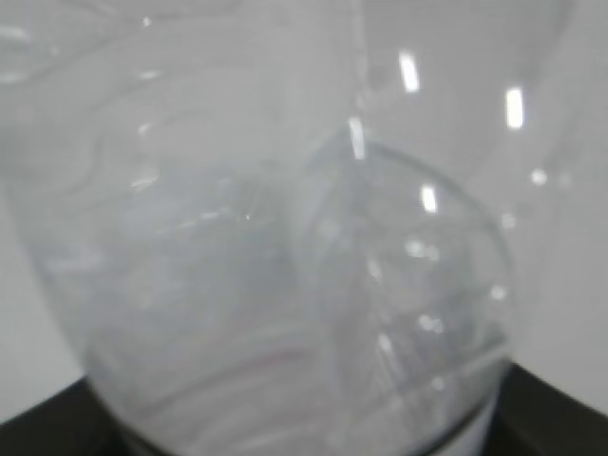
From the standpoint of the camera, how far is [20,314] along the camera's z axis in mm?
342

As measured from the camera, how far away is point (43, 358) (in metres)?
0.357

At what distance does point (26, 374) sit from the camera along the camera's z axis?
344 millimetres

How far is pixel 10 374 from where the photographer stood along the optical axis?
13.06 inches

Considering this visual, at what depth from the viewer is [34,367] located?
351 mm

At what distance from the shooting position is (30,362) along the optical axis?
34.7 cm
